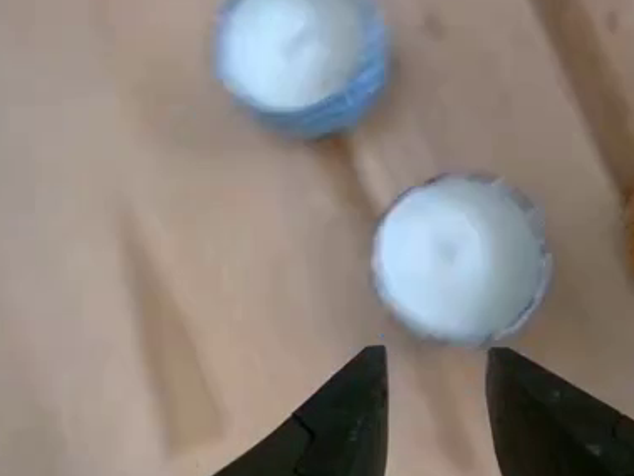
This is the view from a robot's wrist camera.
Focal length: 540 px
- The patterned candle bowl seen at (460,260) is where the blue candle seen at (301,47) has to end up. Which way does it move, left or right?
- Right.
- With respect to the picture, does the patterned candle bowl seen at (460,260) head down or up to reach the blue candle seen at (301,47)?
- Up.
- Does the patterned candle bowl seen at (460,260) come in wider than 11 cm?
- No.
